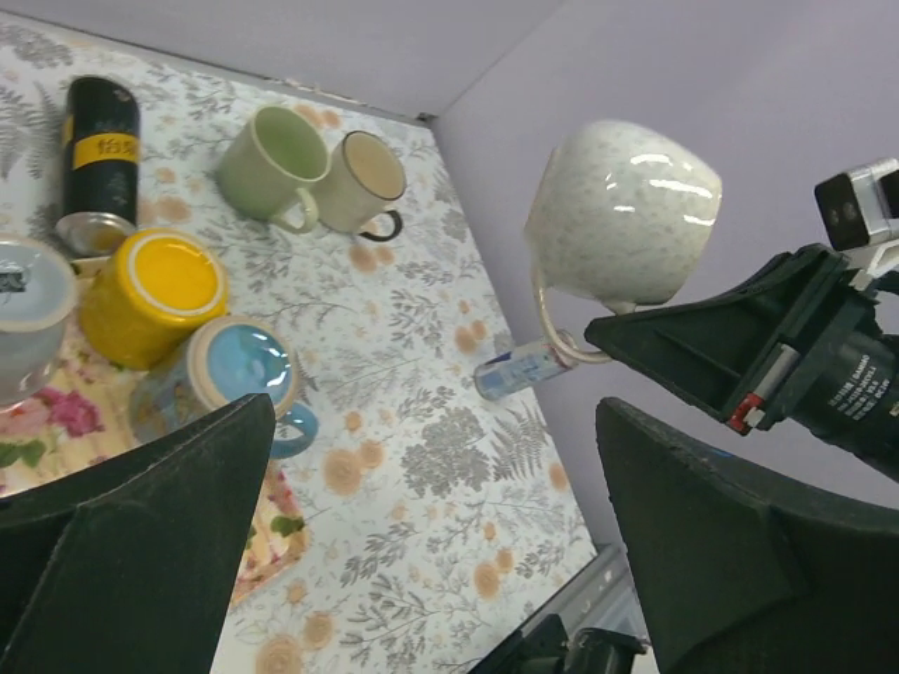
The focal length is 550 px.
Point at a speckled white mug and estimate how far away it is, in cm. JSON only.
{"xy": [625, 207], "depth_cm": 26.2}
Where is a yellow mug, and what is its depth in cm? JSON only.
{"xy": [160, 287], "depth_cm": 39.5}
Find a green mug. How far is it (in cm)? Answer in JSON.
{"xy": [254, 160], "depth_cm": 52.1}
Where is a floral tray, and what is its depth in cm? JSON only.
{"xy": [66, 428], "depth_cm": 39.5}
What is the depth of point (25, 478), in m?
0.368
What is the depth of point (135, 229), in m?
0.444
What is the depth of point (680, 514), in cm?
9.8
